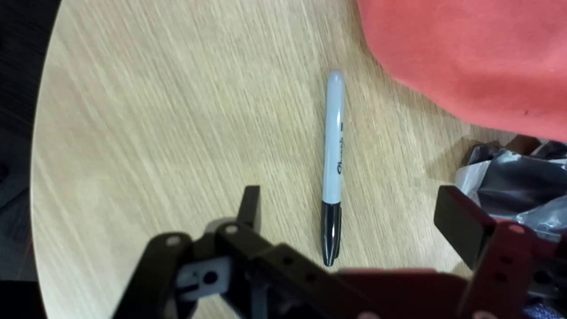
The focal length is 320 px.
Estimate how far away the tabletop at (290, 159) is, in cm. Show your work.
Actual size: about 28.1 cm
Edges: (32, 159), (461, 159)
Size in the image = 461 - 32 = 429 px
Depth = focal length * actual size / size in the image = 320 * 28.1 / 429 = 21.0 cm
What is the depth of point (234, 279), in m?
0.117
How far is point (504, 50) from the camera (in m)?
0.176
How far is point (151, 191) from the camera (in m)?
0.218
